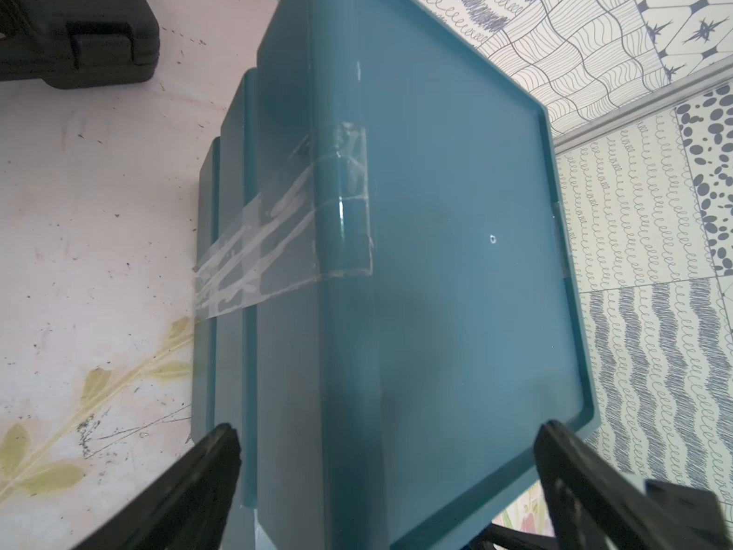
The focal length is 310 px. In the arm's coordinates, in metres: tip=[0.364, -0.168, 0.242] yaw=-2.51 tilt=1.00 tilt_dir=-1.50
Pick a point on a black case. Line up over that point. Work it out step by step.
Black case: pixel (45, 34)
Spot straight below the gripper: (389, 440)
Offset right in the picture: about -0.139 m
Offset up in the picture: about 0.198 m
Picture right, in the arm's axes = (cos(yaw), sin(yaw)) = (cos(-2.51), sin(-2.51)) = (-0.807, -0.590)
Picture up, in the arm's axes = (-sin(yaw), cos(yaw)) = (0.590, -0.807)
Move = offset right * picture right + offset up * picture up = -0.139 * (-0.807, -0.590) + 0.198 * (0.590, -0.807) = (0.229, -0.078) m
Target = tip + move = (0.364, -0.168) + (0.229, -0.078) = (0.593, -0.246) m
Distance to move = sqrt(0.229^2 + (-0.078)^2) = 0.242 m
Lined up to begin with (within 0.02 m)? 0.242 >= 0.02, so no
